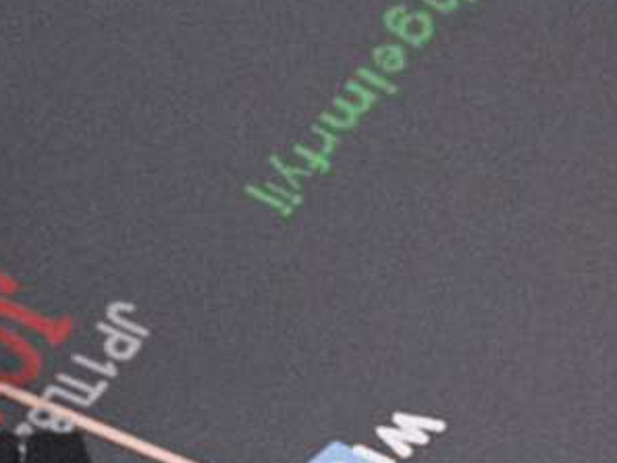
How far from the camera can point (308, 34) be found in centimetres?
7.1

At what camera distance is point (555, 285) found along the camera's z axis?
9.0 cm

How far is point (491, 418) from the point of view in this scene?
0.337ft

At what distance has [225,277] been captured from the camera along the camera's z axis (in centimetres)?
8.8

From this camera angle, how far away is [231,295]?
3.52 inches
